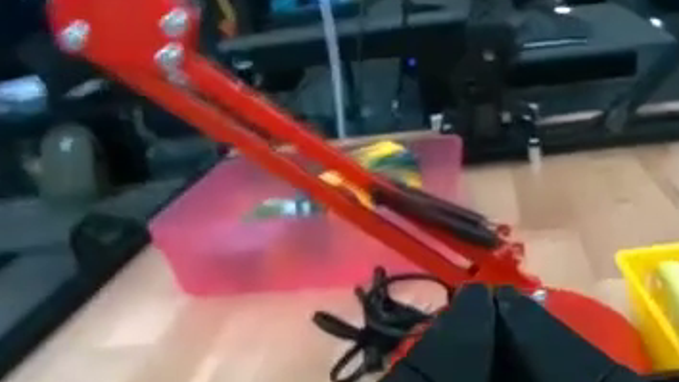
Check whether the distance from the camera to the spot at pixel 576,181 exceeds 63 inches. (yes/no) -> no
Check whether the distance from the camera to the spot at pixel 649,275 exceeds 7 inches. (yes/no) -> yes
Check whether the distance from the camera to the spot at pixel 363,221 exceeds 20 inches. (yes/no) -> no
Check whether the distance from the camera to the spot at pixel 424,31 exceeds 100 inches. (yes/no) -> no
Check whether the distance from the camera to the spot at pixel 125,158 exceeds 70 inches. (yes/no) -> yes
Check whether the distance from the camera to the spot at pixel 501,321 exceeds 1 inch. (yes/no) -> yes
